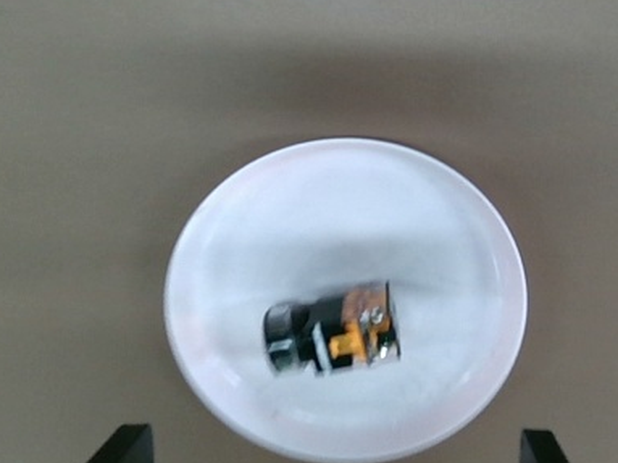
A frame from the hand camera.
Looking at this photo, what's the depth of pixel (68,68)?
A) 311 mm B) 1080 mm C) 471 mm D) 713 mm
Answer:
A) 311 mm
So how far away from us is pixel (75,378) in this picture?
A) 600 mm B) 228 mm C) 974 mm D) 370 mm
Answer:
D) 370 mm
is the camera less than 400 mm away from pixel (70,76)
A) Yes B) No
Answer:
A) Yes
